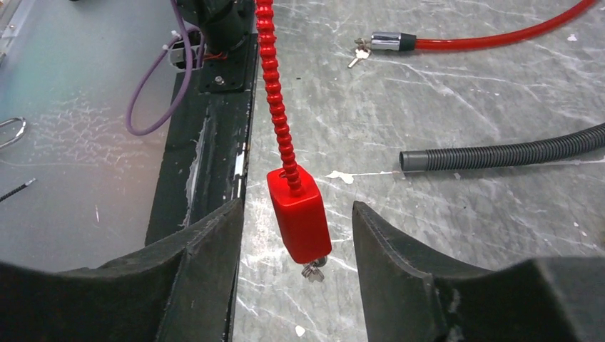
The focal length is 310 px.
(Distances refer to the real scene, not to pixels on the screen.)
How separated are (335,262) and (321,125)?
179 millimetres

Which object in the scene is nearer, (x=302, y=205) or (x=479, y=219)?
(x=302, y=205)

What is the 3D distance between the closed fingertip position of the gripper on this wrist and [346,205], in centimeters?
22.2

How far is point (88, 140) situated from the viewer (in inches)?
18.38

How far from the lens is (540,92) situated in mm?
383

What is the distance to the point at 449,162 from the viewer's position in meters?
0.345

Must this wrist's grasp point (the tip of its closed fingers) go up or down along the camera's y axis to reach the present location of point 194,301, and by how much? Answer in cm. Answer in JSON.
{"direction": "down", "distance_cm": 1.9}

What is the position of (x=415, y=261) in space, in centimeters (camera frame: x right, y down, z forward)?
(2.7, 2.3, 7.8)

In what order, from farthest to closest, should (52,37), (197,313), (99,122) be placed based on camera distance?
(52,37) > (99,122) > (197,313)

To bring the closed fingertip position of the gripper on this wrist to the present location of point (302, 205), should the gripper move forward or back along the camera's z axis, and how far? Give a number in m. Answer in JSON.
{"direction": "back", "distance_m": 0.032}

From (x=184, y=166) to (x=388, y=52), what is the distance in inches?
12.97

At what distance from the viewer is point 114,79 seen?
1.675 feet

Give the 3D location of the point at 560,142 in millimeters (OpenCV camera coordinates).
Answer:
(273, -29, 331)

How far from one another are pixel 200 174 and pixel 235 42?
21.1 centimetres

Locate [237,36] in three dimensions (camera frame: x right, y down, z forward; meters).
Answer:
(-0.106, -0.201, 0.467)

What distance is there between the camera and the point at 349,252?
13.47 inches

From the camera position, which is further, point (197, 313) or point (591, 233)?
point (591, 233)

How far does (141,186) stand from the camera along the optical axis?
16.40 inches

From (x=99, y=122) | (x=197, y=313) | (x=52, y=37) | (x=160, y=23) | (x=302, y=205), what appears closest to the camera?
(x=197, y=313)

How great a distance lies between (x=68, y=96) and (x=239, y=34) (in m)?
0.313

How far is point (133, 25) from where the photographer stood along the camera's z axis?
0.561m

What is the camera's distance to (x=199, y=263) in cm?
9.1

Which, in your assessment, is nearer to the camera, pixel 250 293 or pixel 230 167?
pixel 250 293

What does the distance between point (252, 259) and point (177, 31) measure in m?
0.419

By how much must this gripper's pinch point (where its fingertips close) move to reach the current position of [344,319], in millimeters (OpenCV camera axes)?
(43, 135, 167)

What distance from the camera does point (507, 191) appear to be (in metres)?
0.342

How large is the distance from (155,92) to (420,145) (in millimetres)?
402
